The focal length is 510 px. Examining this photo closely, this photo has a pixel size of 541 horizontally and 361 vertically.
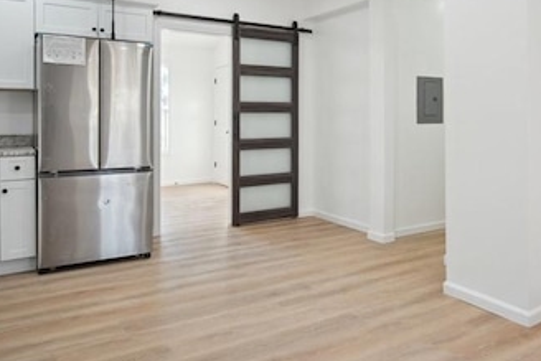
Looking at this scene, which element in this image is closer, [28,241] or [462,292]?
[462,292]

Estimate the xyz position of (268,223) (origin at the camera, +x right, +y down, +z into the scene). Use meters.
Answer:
(0.01, 0.47, 5.81)

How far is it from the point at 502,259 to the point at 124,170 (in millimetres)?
3039

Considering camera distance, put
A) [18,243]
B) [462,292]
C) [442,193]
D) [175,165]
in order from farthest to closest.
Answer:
[175,165], [442,193], [18,243], [462,292]

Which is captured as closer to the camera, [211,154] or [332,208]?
[332,208]

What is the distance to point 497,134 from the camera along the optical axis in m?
2.87

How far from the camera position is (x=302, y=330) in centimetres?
291

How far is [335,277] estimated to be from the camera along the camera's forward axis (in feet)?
12.4

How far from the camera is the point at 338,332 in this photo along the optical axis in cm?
285

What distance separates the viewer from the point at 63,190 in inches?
168

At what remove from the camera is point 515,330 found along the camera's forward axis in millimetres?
2709

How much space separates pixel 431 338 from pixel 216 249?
8.10 ft

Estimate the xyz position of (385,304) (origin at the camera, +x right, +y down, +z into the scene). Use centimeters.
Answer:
(74, 79, 322)

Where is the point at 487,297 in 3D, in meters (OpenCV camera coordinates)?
(1.35, 0.73, 3.02)

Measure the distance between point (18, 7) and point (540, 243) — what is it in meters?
4.25

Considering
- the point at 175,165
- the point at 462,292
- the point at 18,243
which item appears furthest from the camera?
the point at 175,165

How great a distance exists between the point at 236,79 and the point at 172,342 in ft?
10.8

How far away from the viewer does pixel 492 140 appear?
292cm

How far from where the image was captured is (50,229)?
4265mm

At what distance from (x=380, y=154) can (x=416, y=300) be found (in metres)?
1.83

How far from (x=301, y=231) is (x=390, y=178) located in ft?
3.75

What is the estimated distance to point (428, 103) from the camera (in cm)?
503

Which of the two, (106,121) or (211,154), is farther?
(211,154)
